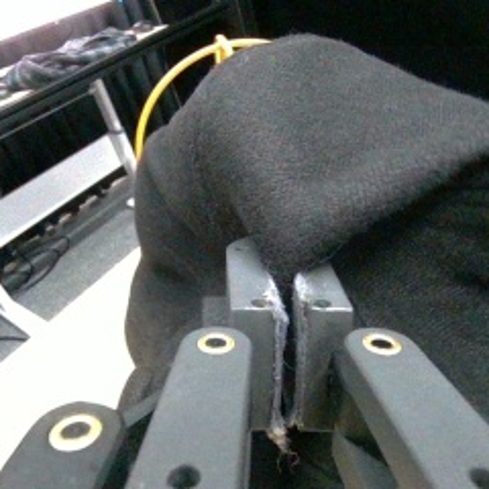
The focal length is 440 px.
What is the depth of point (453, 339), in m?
0.10
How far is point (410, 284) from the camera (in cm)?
10.2
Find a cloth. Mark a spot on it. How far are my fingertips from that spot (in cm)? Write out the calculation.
Where the fingertips would meet: pixel (270, 274), depth: about 11.4 cm
Cloth: pixel (43, 66), depth: about 114.8 cm
Ahead = object depth - fingertip depth = 114.8 - 11.4 = 103.4 cm
Right of the fingertips: about -50.2 cm
Down from the fingertips: about -47.4 cm
Total distance = sqrt(ahead^2 + right^2 + down^2) = sqrt(103.4^2 + (-50.2)^2 + (-47.4)^2) = 124.3 cm
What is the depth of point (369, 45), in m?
1.39
